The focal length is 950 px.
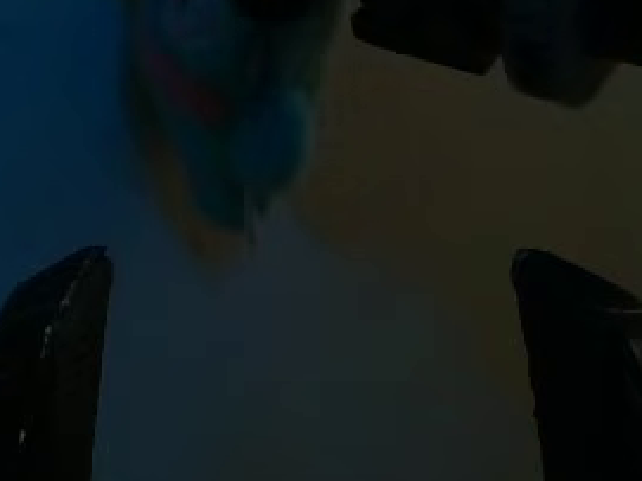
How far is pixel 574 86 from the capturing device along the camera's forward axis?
0.159m

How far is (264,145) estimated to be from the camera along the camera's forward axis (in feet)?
0.719

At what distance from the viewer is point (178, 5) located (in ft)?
0.682

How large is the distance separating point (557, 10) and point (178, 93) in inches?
4.06

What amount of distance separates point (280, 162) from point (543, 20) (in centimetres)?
9.1

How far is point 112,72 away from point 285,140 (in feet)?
0.179

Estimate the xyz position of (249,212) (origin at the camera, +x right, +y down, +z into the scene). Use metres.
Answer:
(-0.020, -0.008, 0.261)

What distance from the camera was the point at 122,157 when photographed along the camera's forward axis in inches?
9.64

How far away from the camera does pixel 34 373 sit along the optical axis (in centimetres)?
8.2

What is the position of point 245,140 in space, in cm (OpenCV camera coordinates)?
(-1.8, -2.3, 22.0)

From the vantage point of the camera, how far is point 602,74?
0.164m

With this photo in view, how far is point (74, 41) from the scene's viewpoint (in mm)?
232

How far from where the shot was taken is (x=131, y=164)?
0.811 ft

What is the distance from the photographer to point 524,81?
158 millimetres

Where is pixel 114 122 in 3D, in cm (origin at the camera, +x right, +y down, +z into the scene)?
(-5.4, -3.1, 24.2)
